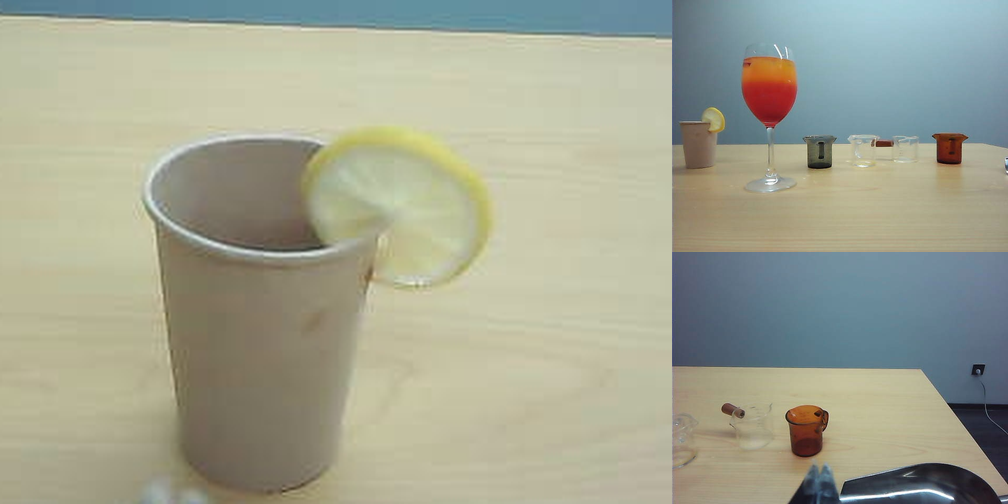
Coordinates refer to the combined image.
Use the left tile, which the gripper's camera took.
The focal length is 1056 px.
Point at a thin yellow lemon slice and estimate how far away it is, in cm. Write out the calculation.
Pixel: (397, 206)
Edge pixels: (317, 151), (478, 256)
Span in pixels = sqrt((478 - 317)**2 + (256 - 151)**2) = 192 px
Physical span ~ 5.3 cm
Depth = focal length * physical span / span in pixels = 1056 * 5.3 / 192 = 29.2 cm
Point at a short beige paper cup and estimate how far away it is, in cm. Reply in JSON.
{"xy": [265, 325], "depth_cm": 29.1}
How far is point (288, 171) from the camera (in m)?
0.346
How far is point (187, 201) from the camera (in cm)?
33.6
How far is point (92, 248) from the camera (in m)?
0.455
